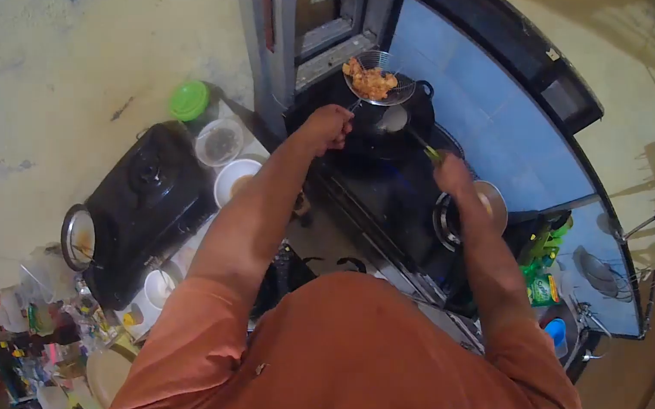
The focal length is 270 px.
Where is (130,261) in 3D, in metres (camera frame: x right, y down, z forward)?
(-0.587, 0.182, 0.627)

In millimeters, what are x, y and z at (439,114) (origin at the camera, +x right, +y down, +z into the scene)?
(380, -299, 810)

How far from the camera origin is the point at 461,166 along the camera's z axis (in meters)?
0.477

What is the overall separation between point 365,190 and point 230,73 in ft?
2.069

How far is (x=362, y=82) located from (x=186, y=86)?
1.791 ft

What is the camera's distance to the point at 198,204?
0.683 m

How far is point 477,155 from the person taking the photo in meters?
0.790

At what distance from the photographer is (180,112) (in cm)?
70.5

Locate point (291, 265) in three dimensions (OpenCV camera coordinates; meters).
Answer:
(-0.194, 0.332, 1.409)

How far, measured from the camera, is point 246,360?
0.710 ft

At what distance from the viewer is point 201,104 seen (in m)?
0.701

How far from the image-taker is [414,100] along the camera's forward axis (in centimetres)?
71.1

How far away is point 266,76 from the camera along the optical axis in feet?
2.329

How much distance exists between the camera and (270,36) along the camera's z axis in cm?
51.6

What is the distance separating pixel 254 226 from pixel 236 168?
1.446ft

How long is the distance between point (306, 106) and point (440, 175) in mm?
449
